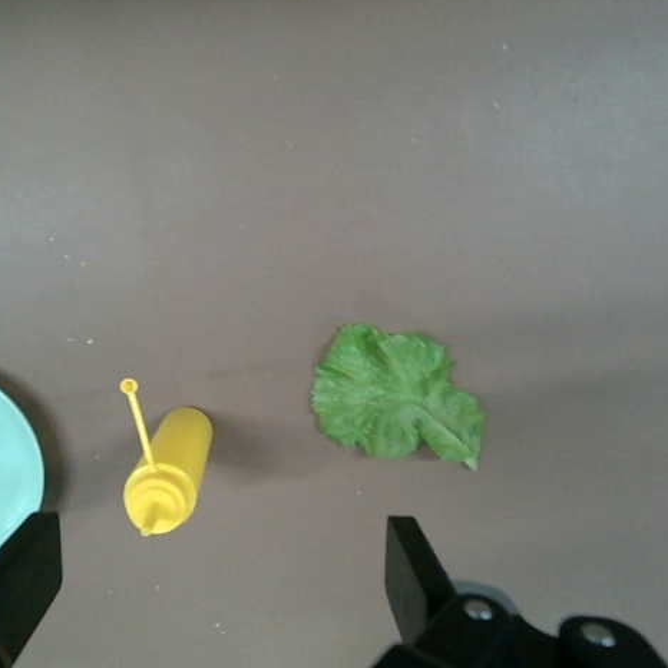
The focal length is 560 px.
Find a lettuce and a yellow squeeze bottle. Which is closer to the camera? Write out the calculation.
Lettuce: at (384, 396), depth: about 48.0 cm
Yellow squeeze bottle: at (165, 480), depth: about 35.3 cm
Compare the depths: 35.3 < 48.0
Closer to the camera: yellow squeeze bottle
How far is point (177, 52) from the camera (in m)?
0.46
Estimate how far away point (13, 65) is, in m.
0.46
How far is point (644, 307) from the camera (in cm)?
47.5
